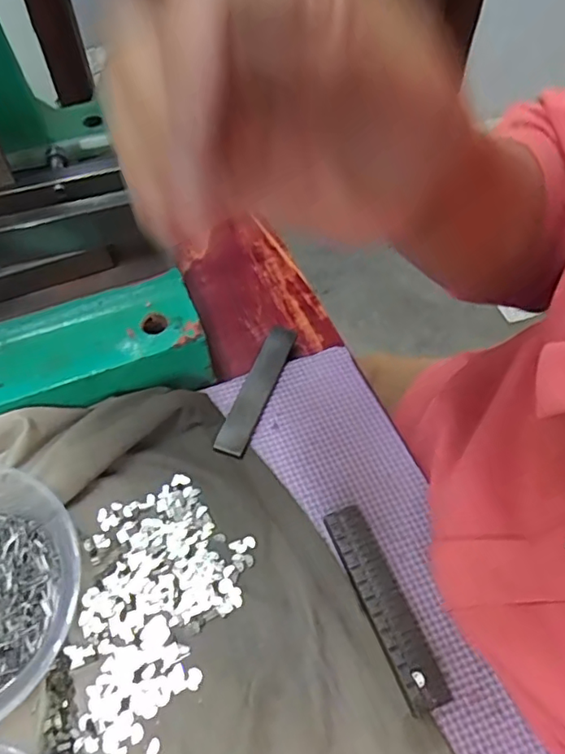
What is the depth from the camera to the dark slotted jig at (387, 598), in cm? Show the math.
Opposite edges: (340, 509), (435, 709)
Real size across the line of sight ≈ 10.8 cm
Apparent size = √((435 - 340)² + (709 - 509)²) = 221 px
Focal length ≈ 550 px
Depth = focal length × real size / apparent size = 550 × 10.8 / 221 = 26.9 cm
